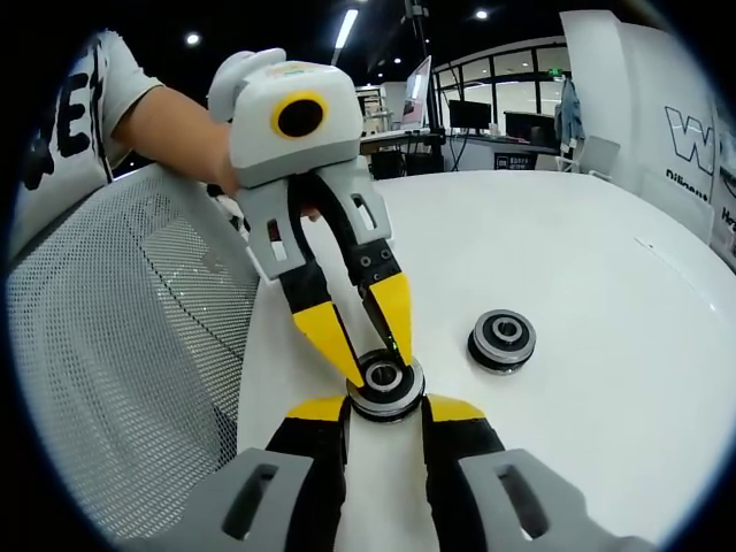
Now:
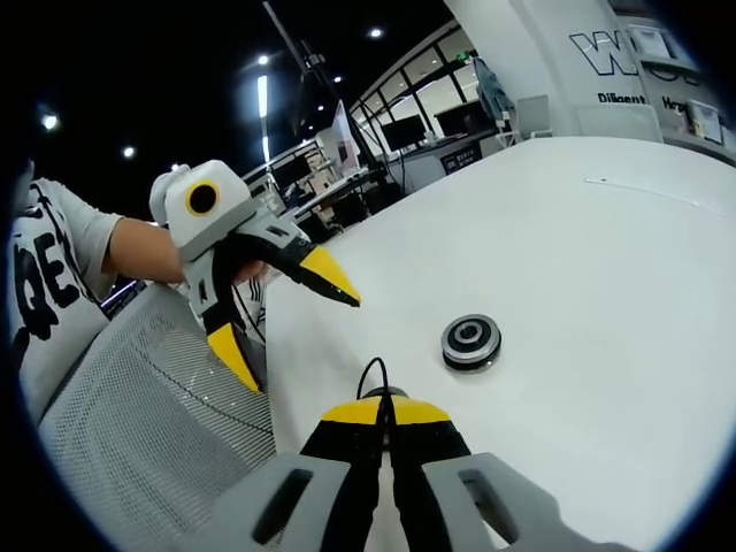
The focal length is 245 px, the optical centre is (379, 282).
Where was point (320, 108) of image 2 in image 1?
[396, 61]
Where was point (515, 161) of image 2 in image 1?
[577, 190]
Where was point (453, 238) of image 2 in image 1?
[500, 228]
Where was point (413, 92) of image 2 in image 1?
[493, 83]
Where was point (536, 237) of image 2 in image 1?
[580, 265]
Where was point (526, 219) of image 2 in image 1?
[574, 243]
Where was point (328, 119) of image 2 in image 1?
[403, 73]
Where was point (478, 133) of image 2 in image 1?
[540, 147]
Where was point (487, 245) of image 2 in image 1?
[532, 250]
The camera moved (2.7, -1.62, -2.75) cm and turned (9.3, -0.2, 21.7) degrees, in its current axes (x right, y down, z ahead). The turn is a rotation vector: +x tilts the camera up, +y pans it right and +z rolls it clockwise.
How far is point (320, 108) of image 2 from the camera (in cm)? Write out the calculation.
In image 1: (396, 61)
Lens distortion: too large to triangulate
Depth by eye ≈ 373.7 cm
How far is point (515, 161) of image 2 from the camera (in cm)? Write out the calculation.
In image 1: (577, 190)
Lens distortion: too large to triangulate
Depth by eye ≈ 55.0 cm
